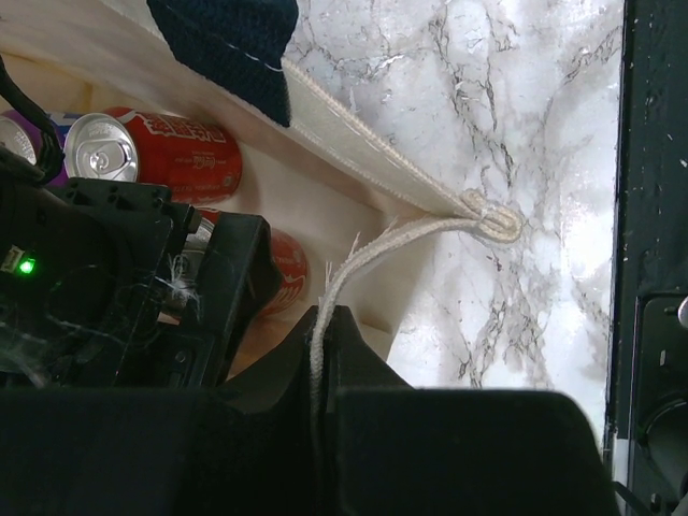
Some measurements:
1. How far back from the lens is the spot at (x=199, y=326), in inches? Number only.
6.2
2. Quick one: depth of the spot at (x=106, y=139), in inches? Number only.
9.4
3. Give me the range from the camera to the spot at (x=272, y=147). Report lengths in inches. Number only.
12.6
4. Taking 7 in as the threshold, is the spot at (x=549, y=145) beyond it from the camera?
Yes.
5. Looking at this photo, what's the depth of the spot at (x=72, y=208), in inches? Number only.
5.4
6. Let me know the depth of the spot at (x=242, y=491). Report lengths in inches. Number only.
1.7
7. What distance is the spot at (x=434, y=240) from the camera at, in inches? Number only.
12.4
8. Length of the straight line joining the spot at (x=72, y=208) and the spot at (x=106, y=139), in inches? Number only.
4.9
